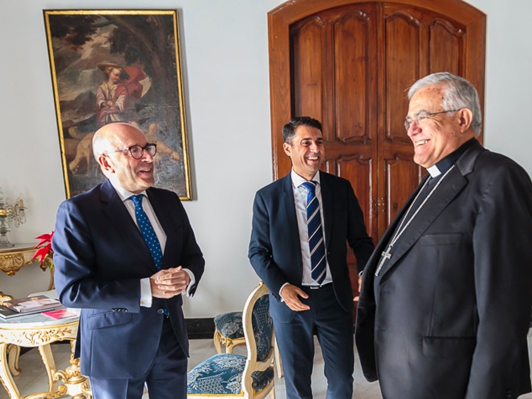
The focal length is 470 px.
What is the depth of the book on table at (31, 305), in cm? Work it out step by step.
Edge pixels: (7, 308), (57, 299)
Actual span ≈ 31.1 cm
Span in pixels = sqrt((57 - 7)^2 + (308 - 299)^2) = 51 px
Distance from the camera = focal length * actual span / span in pixels = 470 * 31.1 / 51 = 286.6 cm
